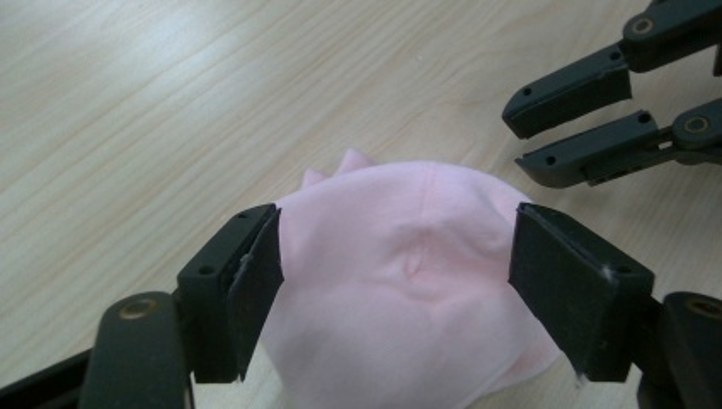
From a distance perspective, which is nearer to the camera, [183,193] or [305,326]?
[305,326]

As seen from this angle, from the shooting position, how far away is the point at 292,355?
9.7cm

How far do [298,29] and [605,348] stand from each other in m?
0.190

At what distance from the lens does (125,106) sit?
0.573ft

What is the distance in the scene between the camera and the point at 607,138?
11.3cm

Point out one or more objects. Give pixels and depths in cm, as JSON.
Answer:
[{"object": "cloth", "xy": [401, 316], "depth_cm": 9.9}]

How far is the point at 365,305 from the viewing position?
0.101m

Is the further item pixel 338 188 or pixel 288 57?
pixel 288 57

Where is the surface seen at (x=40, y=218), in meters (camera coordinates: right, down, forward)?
(-0.134, 0.006, 0.152)

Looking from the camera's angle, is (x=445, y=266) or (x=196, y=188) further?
(x=196, y=188)

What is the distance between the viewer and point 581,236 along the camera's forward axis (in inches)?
2.79

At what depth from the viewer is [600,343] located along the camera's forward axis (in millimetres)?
61

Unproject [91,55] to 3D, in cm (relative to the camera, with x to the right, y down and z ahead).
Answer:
(-13.8, -7.7, 18.8)

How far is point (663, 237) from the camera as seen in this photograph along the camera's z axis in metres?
0.146

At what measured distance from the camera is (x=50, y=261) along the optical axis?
0.145 meters

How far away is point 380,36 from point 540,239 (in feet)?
0.488

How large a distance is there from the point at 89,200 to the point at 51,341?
0.185 feet

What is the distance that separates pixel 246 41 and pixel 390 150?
98 millimetres
